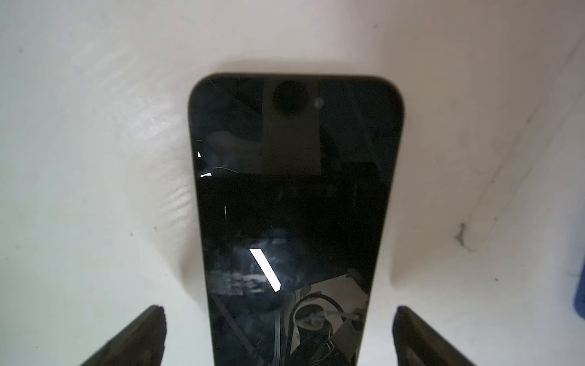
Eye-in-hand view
[request] Estimate depth: the surface at (468, 289).
[reply] Around 11 centimetres
[request] camera to the surface at (335, 274) distance pls
[reply] Around 10 centimetres
[request] Taking depth into account, what's the distance between the surface at (335, 274) and the surface at (364, 59)?
[reply] Around 8 centimetres
[request] how far away is the surface at (100, 38) from the camera in this shot
[reply] Around 7 centimetres
[request] Depth reading at the surface at (395, 178)?
[reply] Around 9 centimetres
